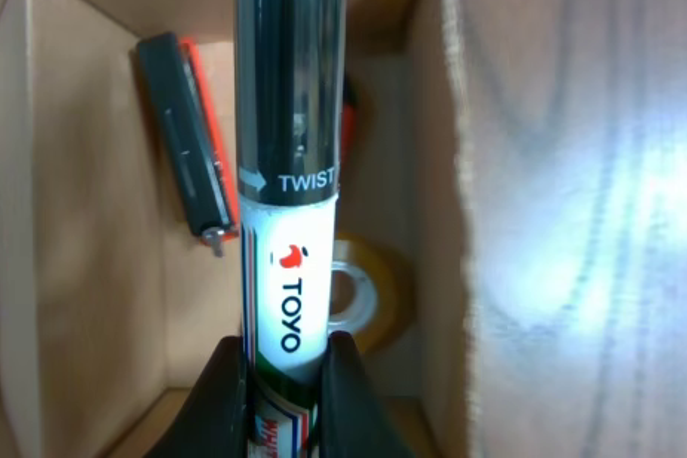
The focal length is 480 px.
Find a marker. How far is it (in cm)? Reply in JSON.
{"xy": [291, 3], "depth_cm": 6.2}
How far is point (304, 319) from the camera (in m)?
0.077
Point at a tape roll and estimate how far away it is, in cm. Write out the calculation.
Pixel: (370, 304)
Edges: (370, 349), (375, 247)
Apparent size = √((375 - 370)² + (349 - 247)²) = 102 px
Real size ≈ 4.9 cm
Depth = focal length · real size / apparent size = 480 · 4.9 / 102 = 23.1 cm
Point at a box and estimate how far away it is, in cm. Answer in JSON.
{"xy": [73, 334], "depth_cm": 18.6}
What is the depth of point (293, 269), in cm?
7.4
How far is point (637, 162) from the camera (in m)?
0.226
